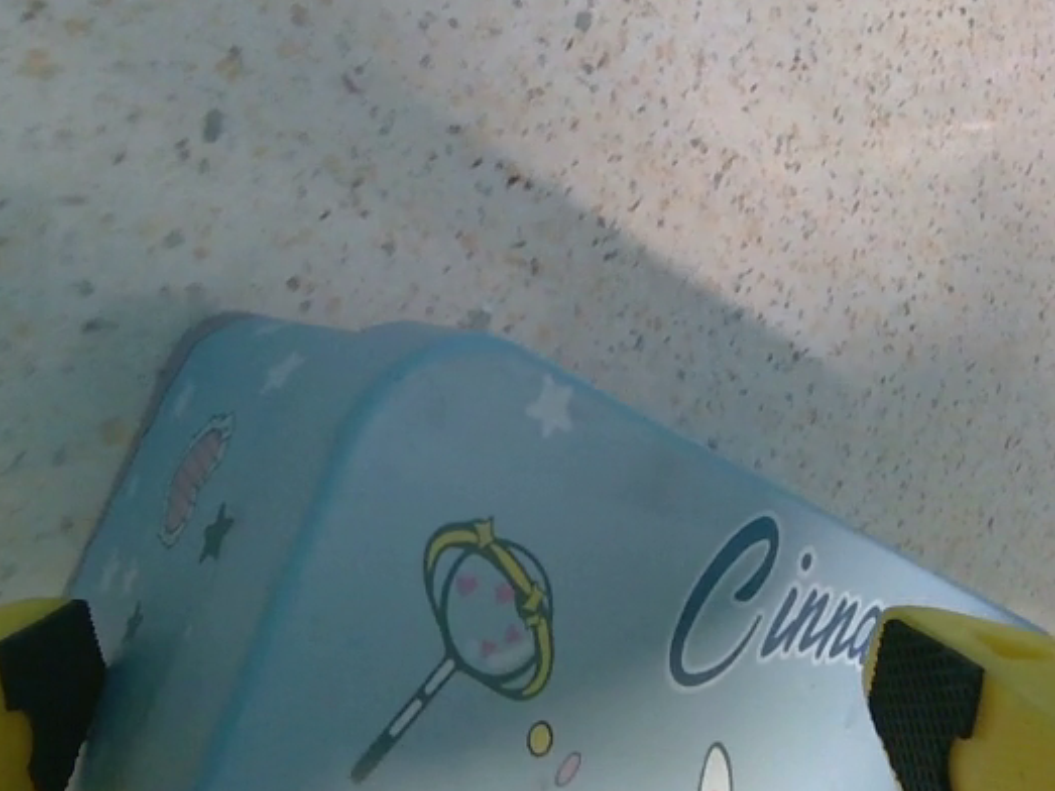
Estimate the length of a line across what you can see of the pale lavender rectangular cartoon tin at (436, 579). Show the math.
True size ≈ 13.5 cm
Endpoints: (75, 579), (939, 579)
Size in the image = 939 − 75 = 864 px
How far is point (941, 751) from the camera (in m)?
0.080
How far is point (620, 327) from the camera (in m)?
0.184
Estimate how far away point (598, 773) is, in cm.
8.9
